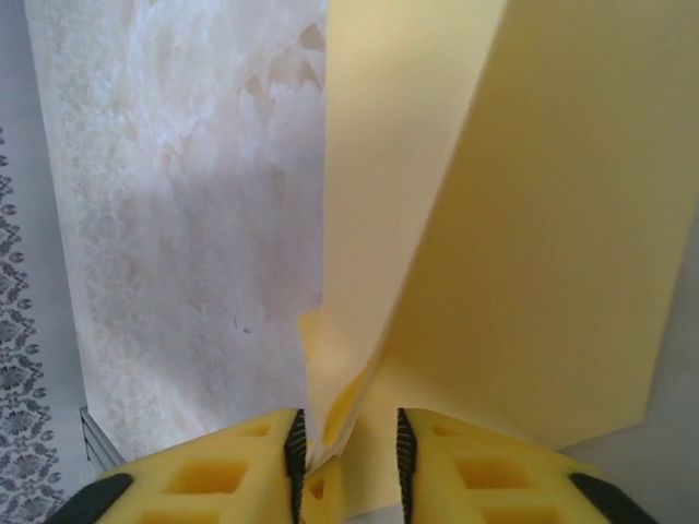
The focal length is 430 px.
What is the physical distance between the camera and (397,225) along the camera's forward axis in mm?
117

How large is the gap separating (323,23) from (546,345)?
0.110 metres

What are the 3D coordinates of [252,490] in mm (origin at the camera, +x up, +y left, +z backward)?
(-32, 14, -61)

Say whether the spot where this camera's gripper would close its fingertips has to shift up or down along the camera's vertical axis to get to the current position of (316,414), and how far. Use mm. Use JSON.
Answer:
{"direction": "down", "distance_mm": 19}

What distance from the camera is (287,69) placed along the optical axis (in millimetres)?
145

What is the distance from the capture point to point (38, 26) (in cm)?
43.3

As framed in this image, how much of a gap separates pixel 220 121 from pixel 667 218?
0.546 feet

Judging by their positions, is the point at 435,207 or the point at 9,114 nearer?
the point at 435,207

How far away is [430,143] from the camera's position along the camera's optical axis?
4.15 inches

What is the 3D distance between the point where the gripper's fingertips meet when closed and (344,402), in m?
0.046

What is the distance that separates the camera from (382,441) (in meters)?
0.132

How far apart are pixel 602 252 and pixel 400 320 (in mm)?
55

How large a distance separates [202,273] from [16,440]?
0.509 meters

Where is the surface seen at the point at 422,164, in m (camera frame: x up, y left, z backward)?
(0.026, -0.018, -0.108)

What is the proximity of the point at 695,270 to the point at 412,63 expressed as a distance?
7.5 centimetres

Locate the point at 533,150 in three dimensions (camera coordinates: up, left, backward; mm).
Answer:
(24, -38, -88)

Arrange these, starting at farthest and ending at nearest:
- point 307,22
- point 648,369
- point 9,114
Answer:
point 9,114
point 307,22
point 648,369

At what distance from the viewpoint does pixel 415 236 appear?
0.369ft

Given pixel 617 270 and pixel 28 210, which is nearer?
pixel 617 270

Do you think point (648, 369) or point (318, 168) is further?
point (318, 168)

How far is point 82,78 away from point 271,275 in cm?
29.4

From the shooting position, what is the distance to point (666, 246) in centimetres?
7.4

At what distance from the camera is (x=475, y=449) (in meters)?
0.072

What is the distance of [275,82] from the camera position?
151mm

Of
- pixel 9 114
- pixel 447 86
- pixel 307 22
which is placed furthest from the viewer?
pixel 9 114

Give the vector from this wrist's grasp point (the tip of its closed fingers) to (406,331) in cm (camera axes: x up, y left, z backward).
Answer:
(1.7, -1.5, -2.6)

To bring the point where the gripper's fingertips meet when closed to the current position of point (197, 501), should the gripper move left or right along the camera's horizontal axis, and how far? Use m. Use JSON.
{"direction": "left", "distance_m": 0.022}
